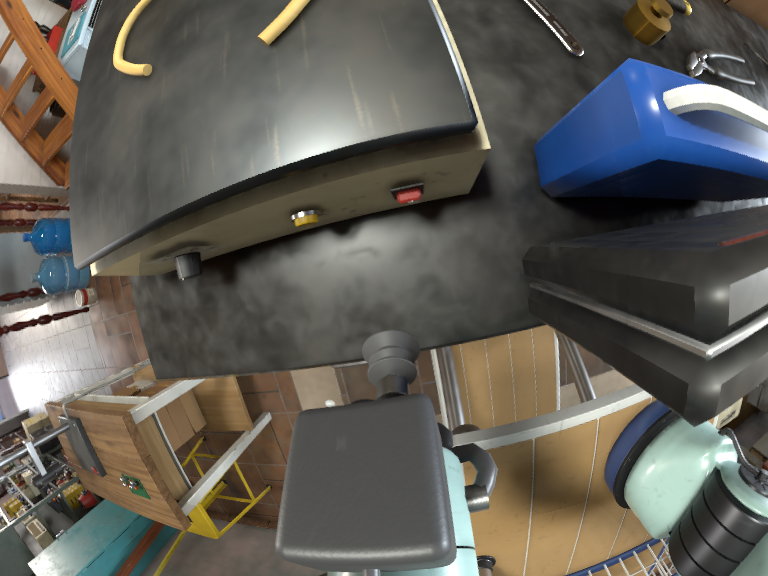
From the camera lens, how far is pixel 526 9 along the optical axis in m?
0.231

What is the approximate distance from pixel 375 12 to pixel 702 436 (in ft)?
1.610

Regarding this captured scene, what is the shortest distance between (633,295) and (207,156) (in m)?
0.239

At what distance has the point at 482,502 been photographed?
69 millimetres

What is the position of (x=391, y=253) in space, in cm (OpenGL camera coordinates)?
(0.7, 3.2, -28.7)

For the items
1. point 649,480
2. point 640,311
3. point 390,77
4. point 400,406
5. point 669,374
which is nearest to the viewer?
point 400,406

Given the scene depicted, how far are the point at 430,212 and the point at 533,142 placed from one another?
5.02 inches

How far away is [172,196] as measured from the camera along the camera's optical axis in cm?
16.4

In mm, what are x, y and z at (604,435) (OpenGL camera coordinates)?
(277, -185, -293)

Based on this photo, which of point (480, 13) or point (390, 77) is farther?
point (480, 13)

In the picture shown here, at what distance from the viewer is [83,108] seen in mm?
168

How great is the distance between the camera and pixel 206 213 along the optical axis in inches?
7.58

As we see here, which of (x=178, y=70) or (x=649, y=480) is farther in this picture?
(x=649, y=480)

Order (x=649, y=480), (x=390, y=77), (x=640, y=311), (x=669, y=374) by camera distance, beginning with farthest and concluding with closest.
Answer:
1. (x=649, y=480)
2. (x=390, y=77)
3. (x=640, y=311)
4. (x=669, y=374)

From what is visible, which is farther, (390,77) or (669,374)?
(390,77)

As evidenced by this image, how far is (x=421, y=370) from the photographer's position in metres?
1.312

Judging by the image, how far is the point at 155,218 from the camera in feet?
0.551

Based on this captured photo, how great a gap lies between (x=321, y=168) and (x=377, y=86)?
6.1cm

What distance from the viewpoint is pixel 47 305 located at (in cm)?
166.0

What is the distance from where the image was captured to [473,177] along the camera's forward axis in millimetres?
223

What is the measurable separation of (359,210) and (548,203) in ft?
0.589

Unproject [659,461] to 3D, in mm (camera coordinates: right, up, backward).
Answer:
(311, -196, -214)

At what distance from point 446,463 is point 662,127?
17.4 cm
